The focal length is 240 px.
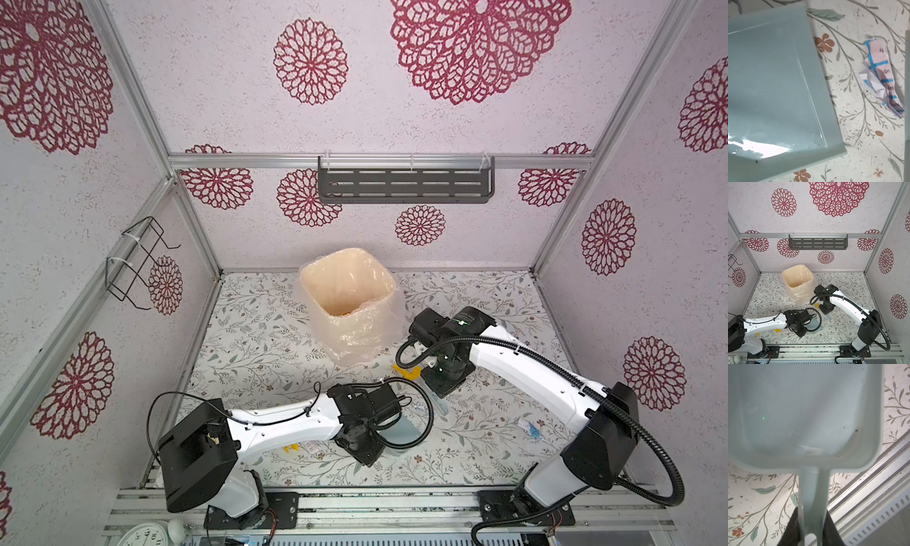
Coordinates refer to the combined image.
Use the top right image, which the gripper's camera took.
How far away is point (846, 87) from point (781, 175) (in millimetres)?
103

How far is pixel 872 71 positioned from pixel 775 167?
0.129 meters

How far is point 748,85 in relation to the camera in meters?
0.242

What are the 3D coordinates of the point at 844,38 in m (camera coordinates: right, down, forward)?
(0.023, -0.042, 0.215)

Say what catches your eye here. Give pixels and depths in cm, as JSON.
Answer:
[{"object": "blue-gridded white scrap", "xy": [881, 73], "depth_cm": 21.4}]

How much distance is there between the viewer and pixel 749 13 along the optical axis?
22.9 cm

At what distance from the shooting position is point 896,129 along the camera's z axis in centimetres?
22.5

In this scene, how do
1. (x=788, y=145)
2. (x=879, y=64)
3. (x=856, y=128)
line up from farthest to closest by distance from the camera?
(x=788, y=145), (x=856, y=128), (x=879, y=64)

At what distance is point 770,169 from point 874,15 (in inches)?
6.60

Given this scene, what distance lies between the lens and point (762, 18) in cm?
22.6

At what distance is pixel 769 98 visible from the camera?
24.3 centimetres

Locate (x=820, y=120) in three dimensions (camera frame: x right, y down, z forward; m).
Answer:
(0.002, 0.027, 0.242)

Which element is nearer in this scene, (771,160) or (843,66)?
(843,66)

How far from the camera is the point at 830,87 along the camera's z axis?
0.756 feet

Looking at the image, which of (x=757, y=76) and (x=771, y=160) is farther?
(x=771, y=160)

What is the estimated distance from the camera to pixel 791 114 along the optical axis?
0.245m

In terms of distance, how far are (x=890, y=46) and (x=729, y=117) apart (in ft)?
0.507

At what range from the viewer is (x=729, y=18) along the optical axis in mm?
232
